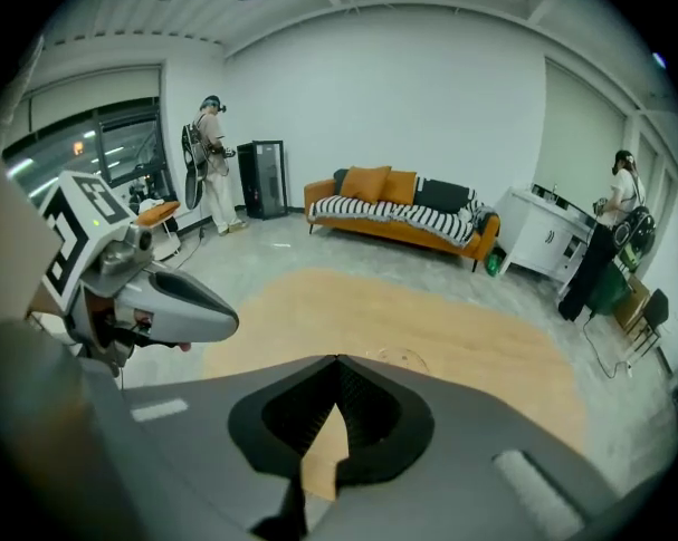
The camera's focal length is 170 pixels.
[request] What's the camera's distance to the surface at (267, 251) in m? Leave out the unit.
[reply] 1.49
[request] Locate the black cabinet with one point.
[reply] (266, 177)
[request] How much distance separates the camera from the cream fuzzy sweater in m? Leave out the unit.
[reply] Cream fuzzy sweater not visible.
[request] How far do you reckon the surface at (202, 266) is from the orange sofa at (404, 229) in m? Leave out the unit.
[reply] 1.79
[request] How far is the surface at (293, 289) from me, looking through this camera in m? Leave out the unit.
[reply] 0.46
